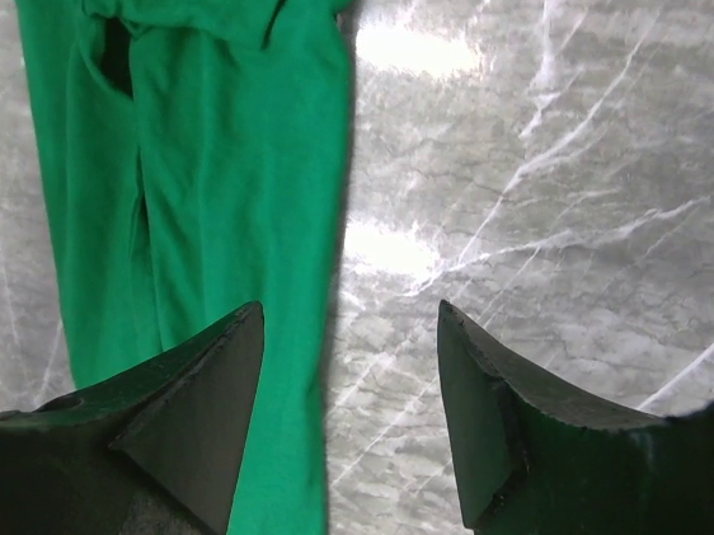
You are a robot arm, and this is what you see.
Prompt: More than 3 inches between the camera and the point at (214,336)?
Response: Yes.

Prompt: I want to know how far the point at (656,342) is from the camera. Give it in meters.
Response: Roughly 0.210 meters from the viewpoint.

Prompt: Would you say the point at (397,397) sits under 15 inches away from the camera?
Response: Yes.

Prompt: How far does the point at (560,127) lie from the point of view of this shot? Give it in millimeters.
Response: About 198 millimeters.

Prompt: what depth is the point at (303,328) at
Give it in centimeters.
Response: Its depth is about 26.4 centimeters.

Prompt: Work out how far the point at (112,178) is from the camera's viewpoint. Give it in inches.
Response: The depth is 10.9 inches.

